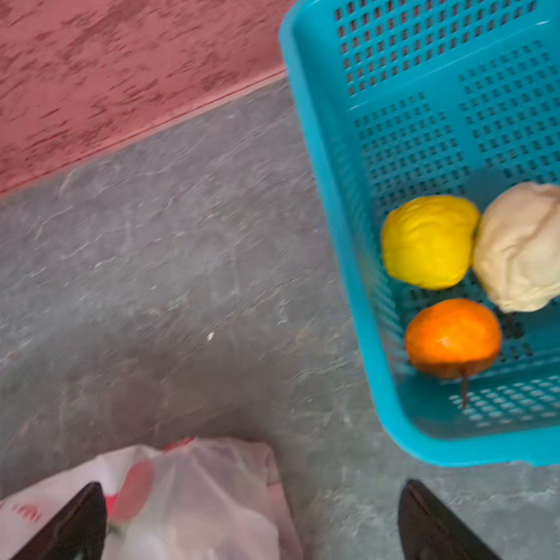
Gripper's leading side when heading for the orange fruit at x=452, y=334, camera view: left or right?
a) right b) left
a
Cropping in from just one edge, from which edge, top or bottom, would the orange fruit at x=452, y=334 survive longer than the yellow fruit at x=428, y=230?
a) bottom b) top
b
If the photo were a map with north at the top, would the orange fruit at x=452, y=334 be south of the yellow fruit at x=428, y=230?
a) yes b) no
a
